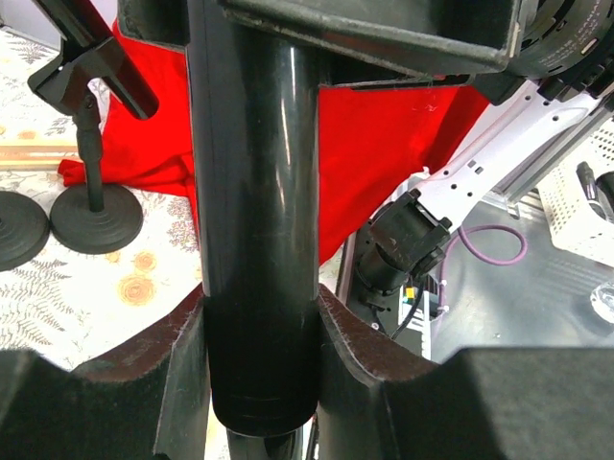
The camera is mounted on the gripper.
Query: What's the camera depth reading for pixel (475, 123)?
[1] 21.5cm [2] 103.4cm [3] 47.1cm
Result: [3] 47.1cm
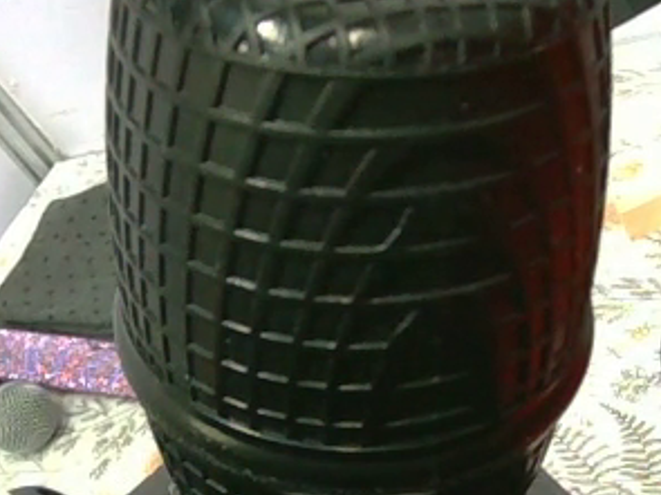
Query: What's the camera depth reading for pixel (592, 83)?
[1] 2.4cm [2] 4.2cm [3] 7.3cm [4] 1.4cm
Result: [3] 7.3cm
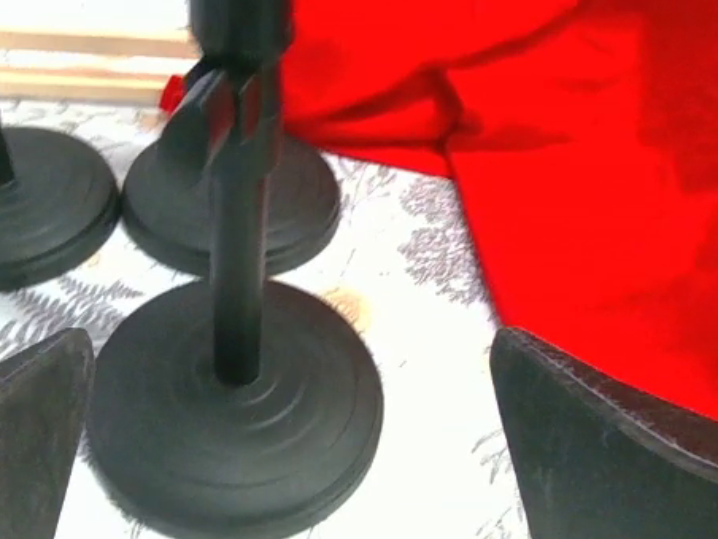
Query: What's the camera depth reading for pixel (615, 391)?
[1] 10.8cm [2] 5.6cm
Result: [1] 10.8cm
